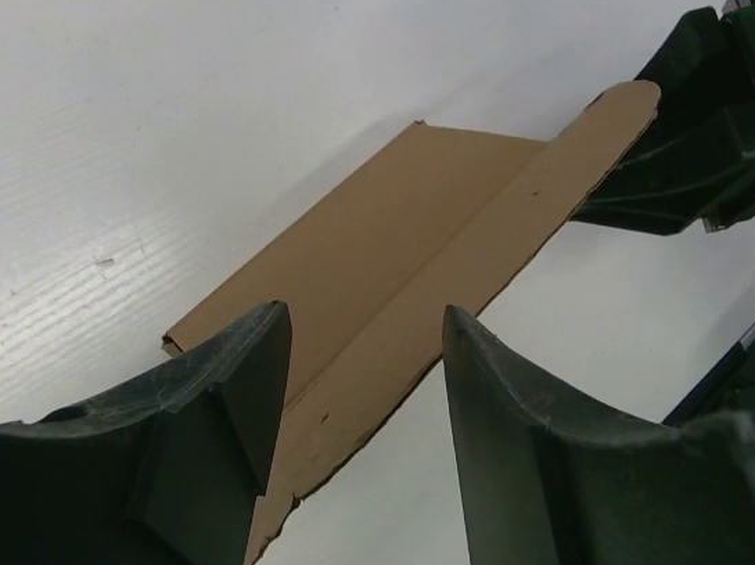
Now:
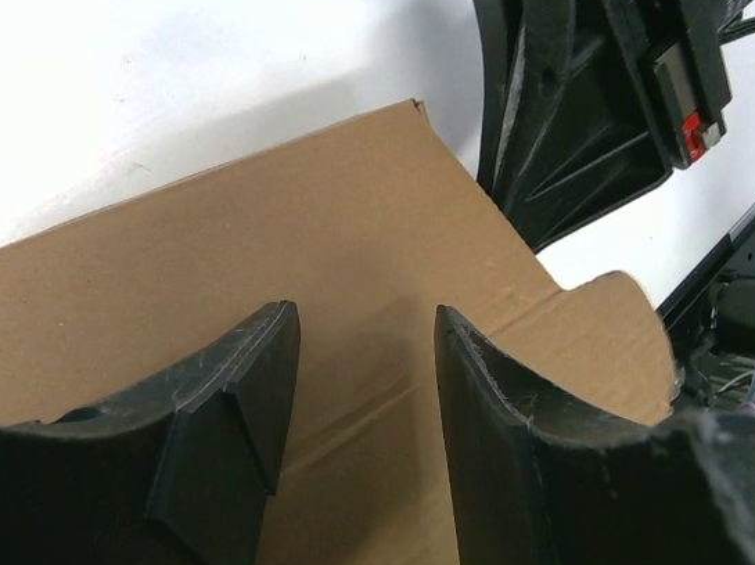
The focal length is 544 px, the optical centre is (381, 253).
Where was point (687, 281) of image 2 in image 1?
[699, 388]
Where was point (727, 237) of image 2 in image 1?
[738, 347]
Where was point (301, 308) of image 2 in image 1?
moved
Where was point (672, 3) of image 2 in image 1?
moved
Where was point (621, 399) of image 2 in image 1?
hidden
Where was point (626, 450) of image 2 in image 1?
on the gripper
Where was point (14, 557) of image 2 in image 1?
on the gripper
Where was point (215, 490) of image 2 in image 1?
on the gripper
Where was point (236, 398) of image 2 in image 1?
on the gripper
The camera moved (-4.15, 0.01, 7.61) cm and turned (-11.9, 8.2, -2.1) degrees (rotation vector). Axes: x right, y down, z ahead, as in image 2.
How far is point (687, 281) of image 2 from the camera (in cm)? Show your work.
Same point in image 1: (699, 388)
Lens distortion: small
Corrected for the turn = (699, 388) rotated by (11.9, -8.2, 2.1) degrees = (592, 276)
Disparity in x = 592 - 687 = -95 px
Pixels from centre = 592 - 381 = 211 px
Depth = (focal length · move right - pixels from centre · move ahead) / disparity = (544 · (-4.15) - 211 · 7.61) / (-95) = (-2257.6 - 1605.71) / (-95) = -3863.31 / (-95) = 40.7 cm
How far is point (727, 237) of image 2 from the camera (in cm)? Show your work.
Same point in image 1: (738, 347)
Lens distortion: small
Corrected for the turn = (738, 347) rotated by (11.9, -8.2, 2.1) degrees = (630, 241)
Disparity in x = 630 - 727 = -97 px
Pixels from centre = 630 - 381 = 249 px
Depth = (focal length · move right - pixels from centre · move ahead) / disparity = (544 · (-4.15) - 249 · 7.61) / (-97) = (-2257.6 - 1894.89) / (-97) = -4152.49 / (-97) = 42.8 cm
